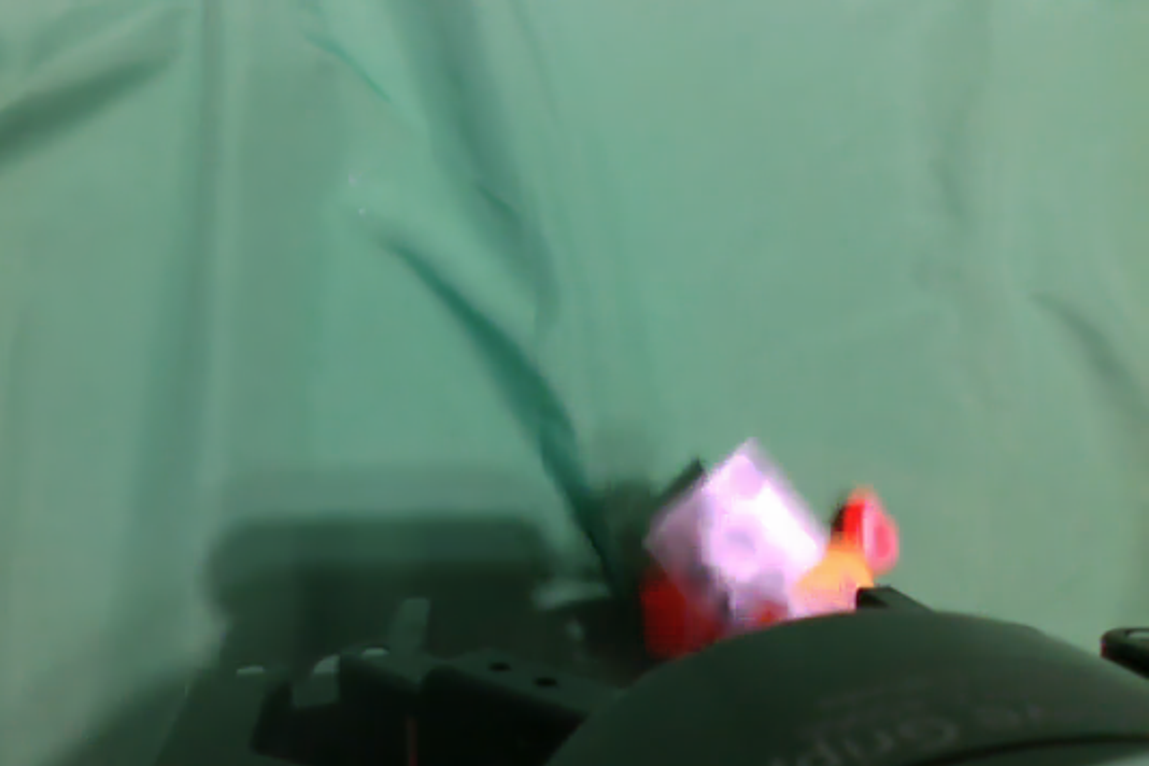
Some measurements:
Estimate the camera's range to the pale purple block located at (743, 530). About 10.9in
